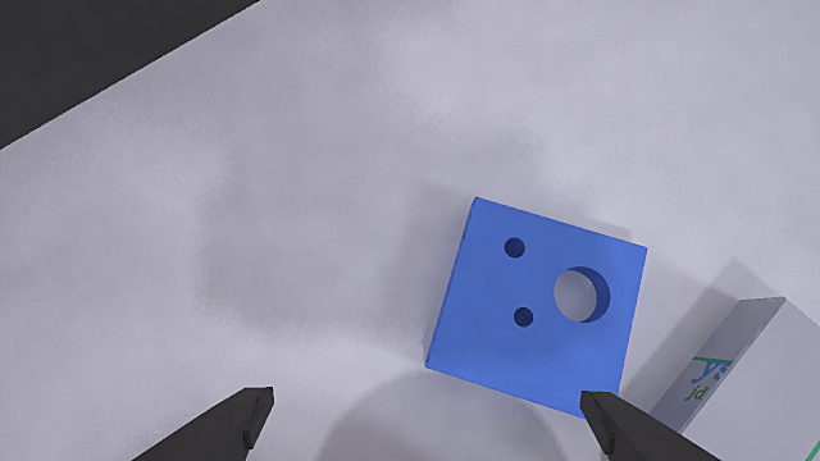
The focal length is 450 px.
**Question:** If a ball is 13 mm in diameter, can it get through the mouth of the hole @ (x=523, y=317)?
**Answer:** No

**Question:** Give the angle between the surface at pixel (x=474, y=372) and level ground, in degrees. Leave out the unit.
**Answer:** 0

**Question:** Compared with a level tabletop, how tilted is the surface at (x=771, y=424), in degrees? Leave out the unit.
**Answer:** 0

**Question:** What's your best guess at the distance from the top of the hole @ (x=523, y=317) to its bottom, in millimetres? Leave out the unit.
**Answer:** 10

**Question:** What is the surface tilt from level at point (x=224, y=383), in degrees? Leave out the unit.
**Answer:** 0

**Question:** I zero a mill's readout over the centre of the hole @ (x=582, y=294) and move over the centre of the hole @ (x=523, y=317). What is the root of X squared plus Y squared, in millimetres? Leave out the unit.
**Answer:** 23

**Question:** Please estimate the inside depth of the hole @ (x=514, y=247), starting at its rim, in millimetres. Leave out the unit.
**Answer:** 11

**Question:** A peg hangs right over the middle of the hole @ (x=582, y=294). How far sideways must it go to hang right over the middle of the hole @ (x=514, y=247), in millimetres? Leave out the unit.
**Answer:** 29

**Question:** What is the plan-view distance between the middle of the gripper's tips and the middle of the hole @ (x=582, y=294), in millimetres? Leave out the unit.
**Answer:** 65

